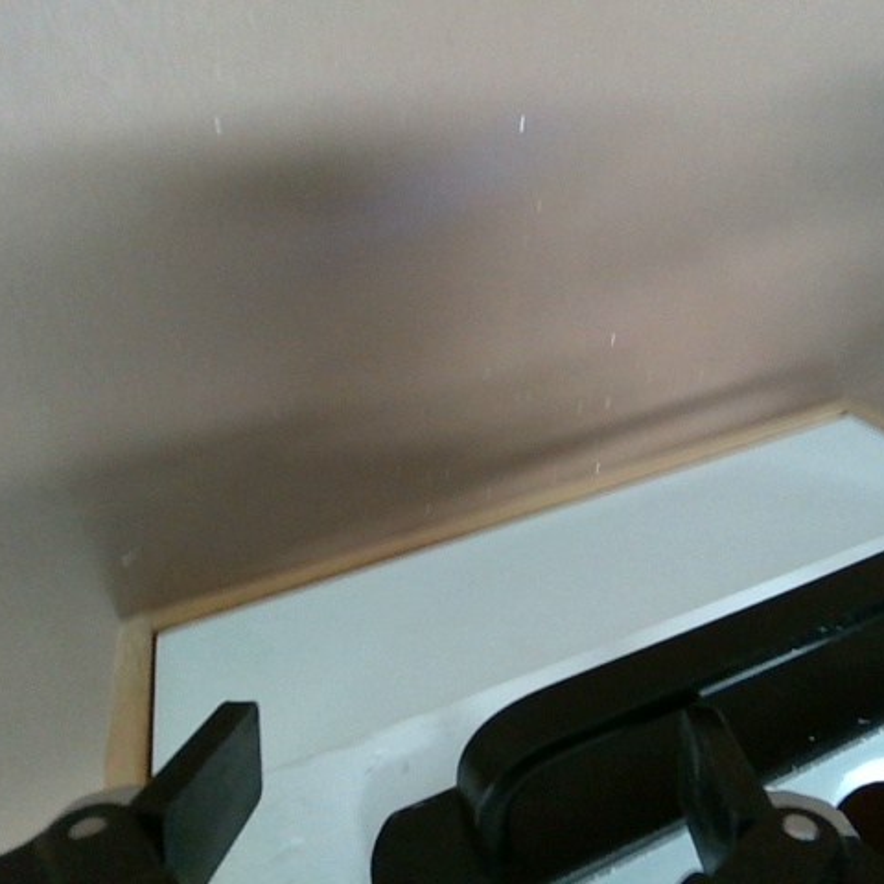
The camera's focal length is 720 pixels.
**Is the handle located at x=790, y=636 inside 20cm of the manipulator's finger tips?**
yes

